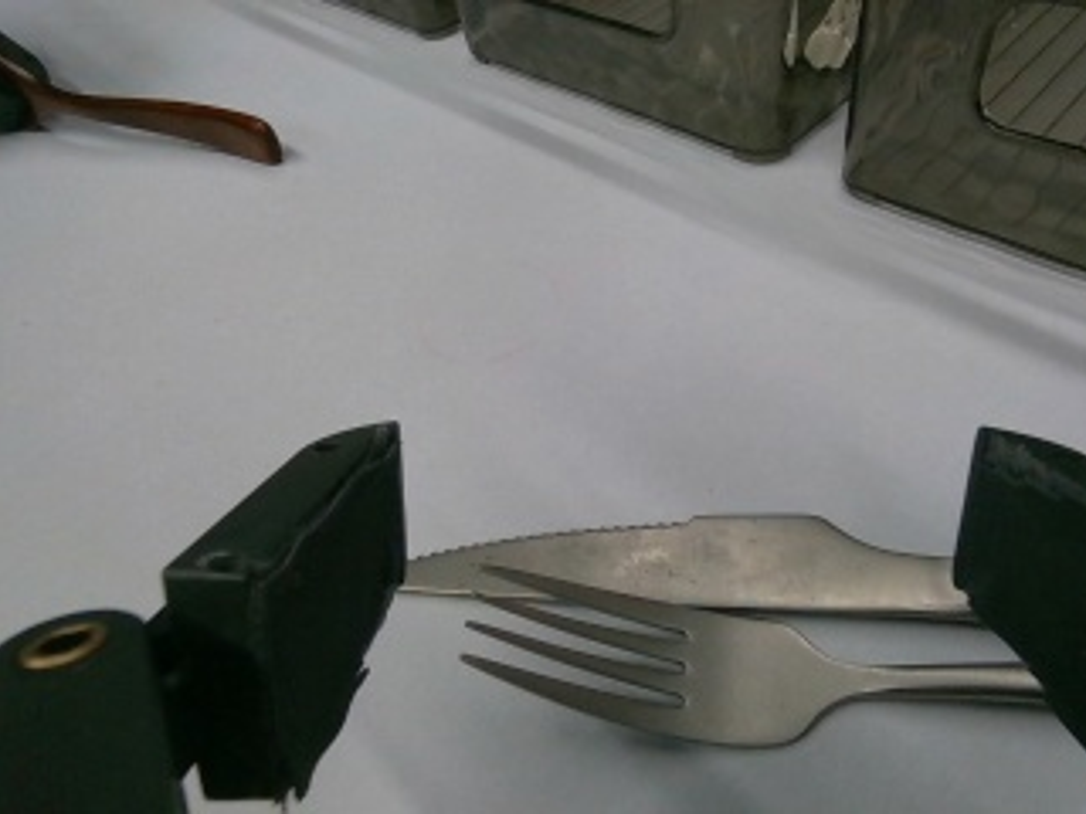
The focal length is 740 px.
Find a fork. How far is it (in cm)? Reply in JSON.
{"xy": [744, 683], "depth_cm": 12.9}
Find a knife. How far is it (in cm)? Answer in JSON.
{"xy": [768, 564], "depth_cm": 14.2}
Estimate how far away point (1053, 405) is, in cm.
15.7
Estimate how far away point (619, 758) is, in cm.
12.5
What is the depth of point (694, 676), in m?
0.13
